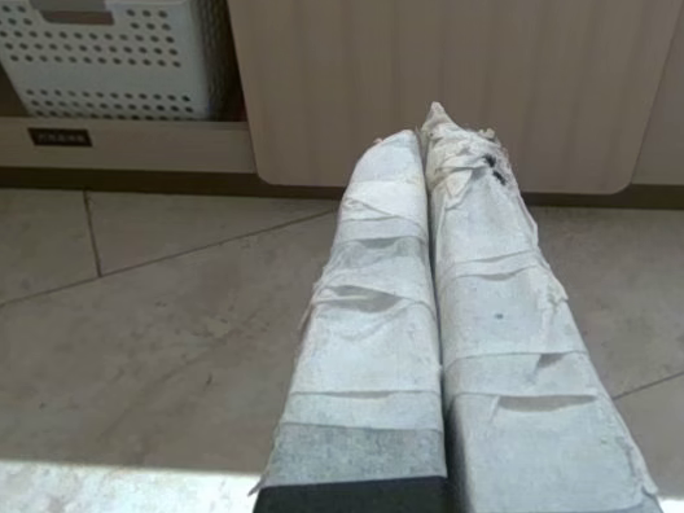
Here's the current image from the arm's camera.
The camera is separated from the spot at pixel (158,136) by 0.930 m.
In this image, the depth of the spot at pixel (683,83) is roughly 0.791 m.
The z-distance from the camera to the spot at pixel (632,51) is 0.752 m.
When the spot at pixel (200,415) and the spot at pixel (198,202) are compared by distance to the camera, the closer is the spot at pixel (200,415).
Measured from the camera, the spot at pixel (18,123) is 0.929 m away.
The image puts the spot at pixel (639,29) at a depth of 0.731 m.
The distance of the spot at pixel (632,51) from the spot at pixel (158,136) is about 0.511 m.
